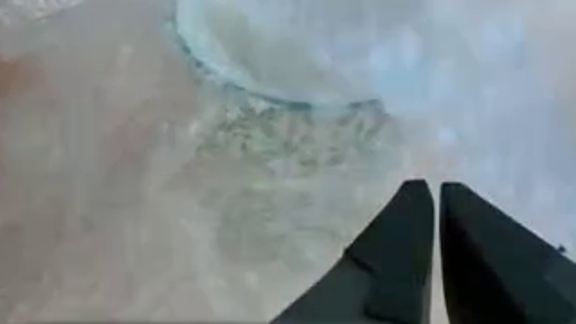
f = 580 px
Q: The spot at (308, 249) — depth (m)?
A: 0.249 meters
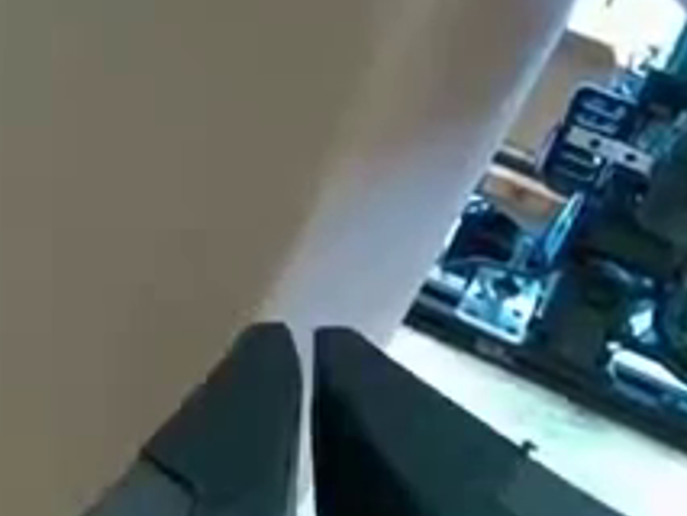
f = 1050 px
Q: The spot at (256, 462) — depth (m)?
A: 0.074 meters
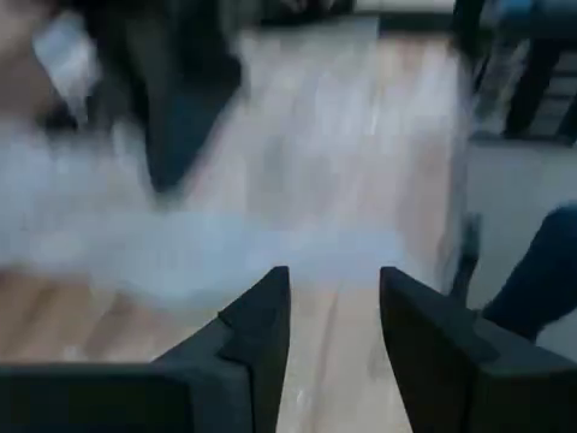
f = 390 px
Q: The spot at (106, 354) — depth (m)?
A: 0.375 meters
